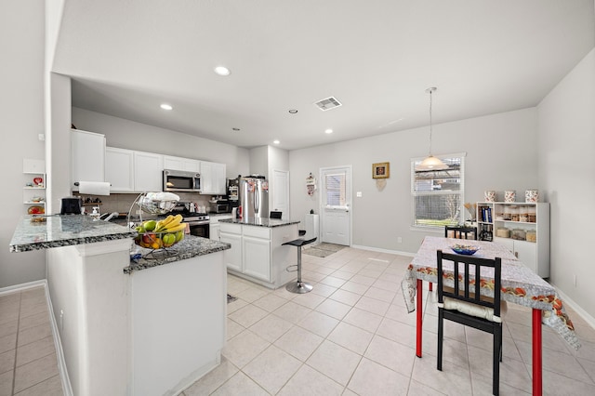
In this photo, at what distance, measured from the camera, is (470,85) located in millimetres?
2838

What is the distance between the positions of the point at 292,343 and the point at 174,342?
3.36 ft

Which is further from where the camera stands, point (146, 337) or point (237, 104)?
point (237, 104)

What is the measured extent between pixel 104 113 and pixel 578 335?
22.7 ft

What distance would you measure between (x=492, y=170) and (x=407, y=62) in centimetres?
295

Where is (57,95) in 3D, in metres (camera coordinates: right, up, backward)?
(-2.83, 1.21, -2.55)

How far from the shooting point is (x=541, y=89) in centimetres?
300

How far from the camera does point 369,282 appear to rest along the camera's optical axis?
338 cm

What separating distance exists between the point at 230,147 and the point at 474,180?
557 cm

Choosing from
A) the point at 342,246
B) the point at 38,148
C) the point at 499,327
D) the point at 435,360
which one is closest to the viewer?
the point at 499,327

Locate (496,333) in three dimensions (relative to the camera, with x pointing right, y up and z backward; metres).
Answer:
(1.35, -0.91, -1.47)

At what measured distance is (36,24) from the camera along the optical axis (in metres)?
3.08

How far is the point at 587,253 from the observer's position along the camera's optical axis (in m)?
2.37

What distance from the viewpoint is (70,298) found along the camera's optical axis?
140cm

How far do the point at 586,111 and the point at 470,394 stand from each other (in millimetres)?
3167

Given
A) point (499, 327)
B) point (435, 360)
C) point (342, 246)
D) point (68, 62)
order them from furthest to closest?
point (342, 246) > point (68, 62) > point (435, 360) > point (499, 327)

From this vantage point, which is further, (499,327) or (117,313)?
(499,327)

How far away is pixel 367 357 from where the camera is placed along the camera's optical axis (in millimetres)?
1838

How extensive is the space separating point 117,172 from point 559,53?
609cm

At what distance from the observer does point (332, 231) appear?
591 centimetres

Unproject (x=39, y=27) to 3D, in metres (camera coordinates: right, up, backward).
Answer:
(-3.70, 2.45, -3.11)

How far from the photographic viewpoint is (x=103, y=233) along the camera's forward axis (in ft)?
3.65

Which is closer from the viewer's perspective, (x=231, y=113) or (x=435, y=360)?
(x=435, y=360)
